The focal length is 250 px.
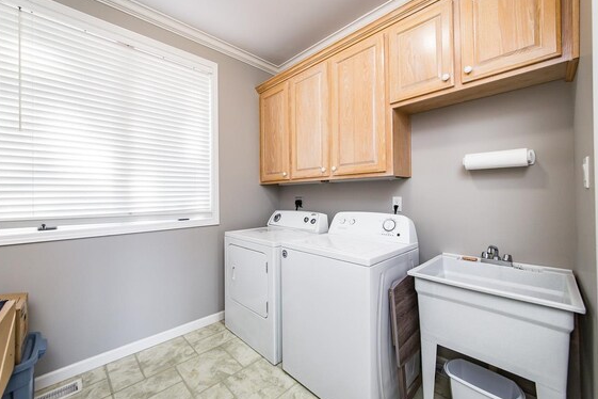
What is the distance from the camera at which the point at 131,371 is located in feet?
6.08

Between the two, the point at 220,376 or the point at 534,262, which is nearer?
the point at 534,262

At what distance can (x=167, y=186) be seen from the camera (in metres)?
2.24

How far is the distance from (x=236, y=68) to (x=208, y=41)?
1.18 feet

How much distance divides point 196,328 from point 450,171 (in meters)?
2.52

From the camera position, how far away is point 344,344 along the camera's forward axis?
1464 mm

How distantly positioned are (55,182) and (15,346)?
0.98 metres

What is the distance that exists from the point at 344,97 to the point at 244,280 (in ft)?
5.59

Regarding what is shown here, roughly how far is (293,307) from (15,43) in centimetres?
247

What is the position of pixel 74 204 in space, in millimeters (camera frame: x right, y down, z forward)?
(-1614, 30, 1788)

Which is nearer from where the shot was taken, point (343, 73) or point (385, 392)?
point (385, 392)

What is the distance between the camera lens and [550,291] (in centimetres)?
142

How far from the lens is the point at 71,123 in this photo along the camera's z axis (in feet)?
5.73

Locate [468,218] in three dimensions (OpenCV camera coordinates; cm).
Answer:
(112, 12, 173)

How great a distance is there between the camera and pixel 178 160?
90.5 inches

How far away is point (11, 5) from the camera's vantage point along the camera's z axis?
4.94ft

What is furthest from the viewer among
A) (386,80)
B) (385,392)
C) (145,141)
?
(145,141)

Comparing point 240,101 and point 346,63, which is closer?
point 346,63

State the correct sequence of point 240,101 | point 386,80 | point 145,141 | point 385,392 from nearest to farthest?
point 385,392, point 386,80, point 145,141, point 240,101

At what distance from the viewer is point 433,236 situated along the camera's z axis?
188cm

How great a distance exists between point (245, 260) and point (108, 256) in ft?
3.38

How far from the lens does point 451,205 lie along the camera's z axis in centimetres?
179

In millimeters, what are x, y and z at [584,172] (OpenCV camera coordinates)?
(1126, -111, 1031)
